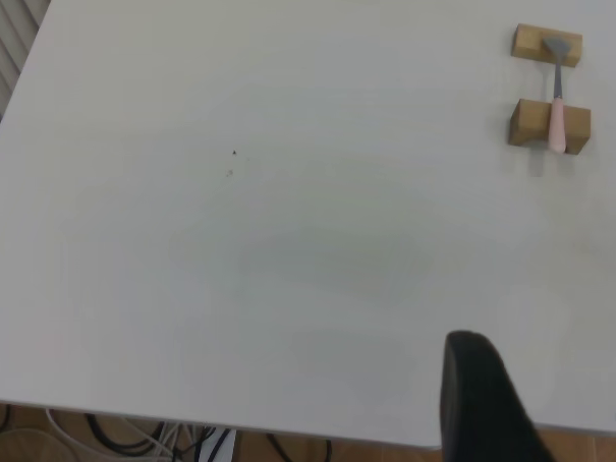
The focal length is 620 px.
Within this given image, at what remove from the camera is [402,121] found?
1.877 ft

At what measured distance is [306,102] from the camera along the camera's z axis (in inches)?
22.95

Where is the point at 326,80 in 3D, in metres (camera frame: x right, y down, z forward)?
(0.017, -0.143, 0.594)

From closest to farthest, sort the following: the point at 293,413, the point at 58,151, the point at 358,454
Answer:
the point at 293,413 < the point at 58,151 < the point at 358,454

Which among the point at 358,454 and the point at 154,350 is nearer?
the point at 154,350

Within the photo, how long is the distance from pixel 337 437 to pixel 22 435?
96.5 cm

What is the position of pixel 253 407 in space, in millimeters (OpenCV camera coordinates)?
(-41, 132, 467)

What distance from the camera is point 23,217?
538 mm

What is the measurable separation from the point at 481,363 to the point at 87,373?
1.412 feet

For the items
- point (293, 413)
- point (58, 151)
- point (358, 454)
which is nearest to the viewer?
point (293, 413)

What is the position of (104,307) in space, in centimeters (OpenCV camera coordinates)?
(-16.2, 6.1, 50.2)

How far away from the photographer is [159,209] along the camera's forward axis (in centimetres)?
53.9

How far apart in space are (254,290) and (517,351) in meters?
0.212

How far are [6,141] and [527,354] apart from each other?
482 millimetres

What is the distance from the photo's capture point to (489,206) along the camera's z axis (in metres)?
0.534

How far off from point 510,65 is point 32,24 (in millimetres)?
489

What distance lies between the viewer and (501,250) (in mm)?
516

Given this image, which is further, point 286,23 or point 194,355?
point 286,23

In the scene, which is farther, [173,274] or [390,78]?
[390,78]

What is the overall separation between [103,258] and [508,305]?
33.1cm

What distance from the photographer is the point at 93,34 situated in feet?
2.041

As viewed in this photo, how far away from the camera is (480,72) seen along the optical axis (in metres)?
0.594

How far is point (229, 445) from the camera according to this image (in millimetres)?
1165
